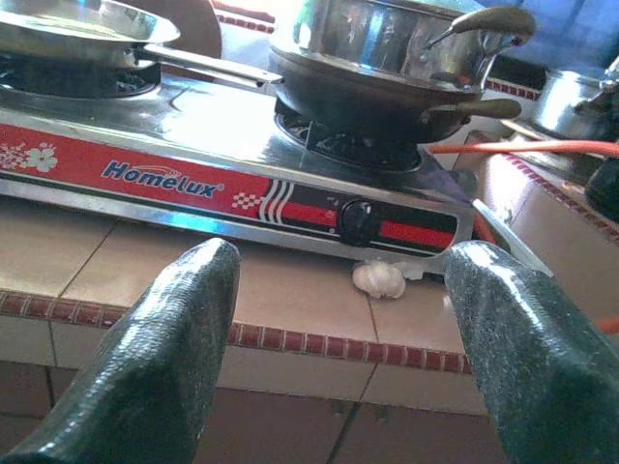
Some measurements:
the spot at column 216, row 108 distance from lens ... 53cm
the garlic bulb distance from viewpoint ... 40cm
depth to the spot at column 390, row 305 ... 41cm
